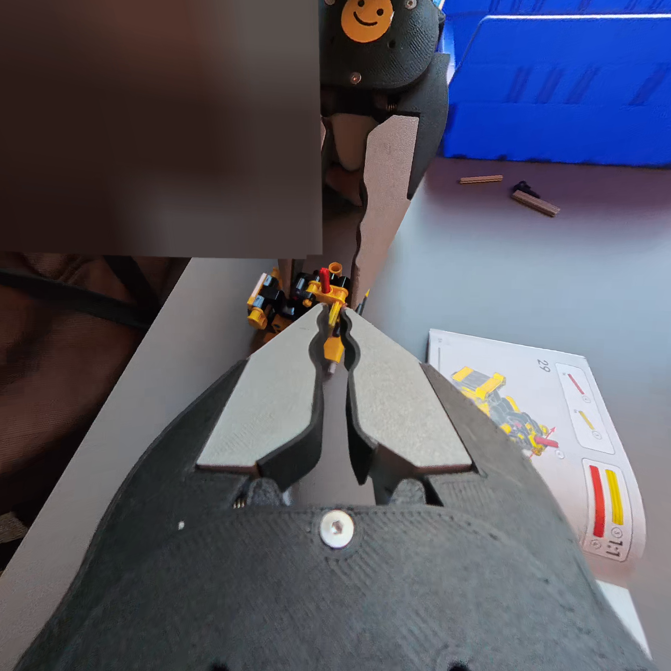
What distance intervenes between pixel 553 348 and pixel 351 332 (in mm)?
161

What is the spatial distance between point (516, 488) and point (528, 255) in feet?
0.741

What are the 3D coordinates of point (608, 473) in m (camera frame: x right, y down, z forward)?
(0.135, 0.068, 0.139)

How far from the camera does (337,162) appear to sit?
0.193 metres

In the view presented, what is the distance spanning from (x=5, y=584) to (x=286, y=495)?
0.147m

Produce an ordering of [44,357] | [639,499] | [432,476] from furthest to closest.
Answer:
[44,357], [639,499], [432,476]

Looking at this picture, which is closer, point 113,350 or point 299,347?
point 299,347

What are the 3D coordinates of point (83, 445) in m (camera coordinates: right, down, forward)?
(-0.156, 0.068, 0.174)

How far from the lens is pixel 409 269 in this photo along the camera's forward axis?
22.6 cm

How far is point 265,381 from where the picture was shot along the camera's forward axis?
8.7 cm

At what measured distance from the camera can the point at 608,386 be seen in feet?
0.578

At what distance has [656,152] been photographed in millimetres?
252

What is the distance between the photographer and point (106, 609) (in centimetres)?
4.1

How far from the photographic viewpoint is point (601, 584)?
0.132 meters

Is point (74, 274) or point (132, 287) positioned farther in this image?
point (132, 287)

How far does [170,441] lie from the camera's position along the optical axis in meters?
0.069

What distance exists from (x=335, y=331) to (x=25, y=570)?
8.03 inches

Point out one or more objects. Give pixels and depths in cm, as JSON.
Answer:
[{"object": "blue bin", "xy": [562, 91], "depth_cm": 22.1}]
